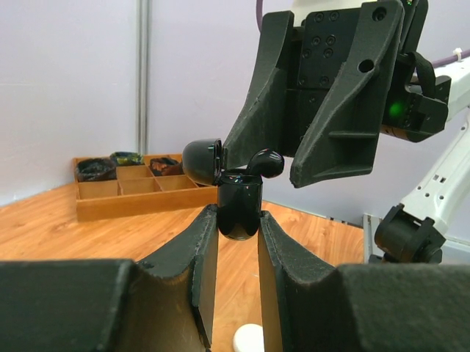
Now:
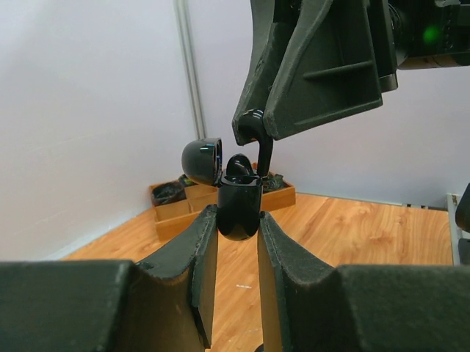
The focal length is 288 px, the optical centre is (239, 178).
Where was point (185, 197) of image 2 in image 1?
[115, 177]
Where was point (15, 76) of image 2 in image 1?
out of view
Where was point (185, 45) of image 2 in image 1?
[142, 13]
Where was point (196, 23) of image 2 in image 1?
out of view
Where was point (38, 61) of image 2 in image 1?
out of view
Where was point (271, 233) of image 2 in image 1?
on the gripper
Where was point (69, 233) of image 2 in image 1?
out of view
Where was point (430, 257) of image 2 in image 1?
hidden
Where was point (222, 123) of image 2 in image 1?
[167, 106]
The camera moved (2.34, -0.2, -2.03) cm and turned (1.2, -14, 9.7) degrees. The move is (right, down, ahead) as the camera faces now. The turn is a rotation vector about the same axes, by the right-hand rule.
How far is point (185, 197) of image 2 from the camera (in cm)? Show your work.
Same point in image 1: (115, 177)
Lens distortion: small
Without the rotation = (115, 177) rotated by (-1.2, 14, -9.7) degrees = (193, 197)
Disparity in x = 193 − 185 = 8 px, too small to triangulate
Depth ≈ 74.2 cm
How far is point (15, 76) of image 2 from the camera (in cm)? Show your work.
Same point in image 1: out of view, so can't triangulate
Depth ≈ 54.7 cm
